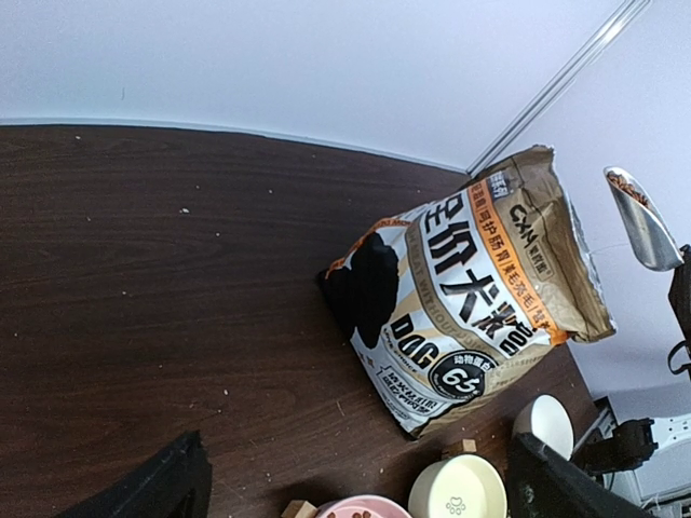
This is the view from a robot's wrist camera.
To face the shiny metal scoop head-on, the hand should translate twenty-five centimetres to the right and one centimetre up.
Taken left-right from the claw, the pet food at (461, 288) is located eight centimetres to the right.
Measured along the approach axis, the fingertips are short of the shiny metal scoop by sixteen centimetres.
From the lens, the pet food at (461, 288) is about twenty-eight centimetres away.
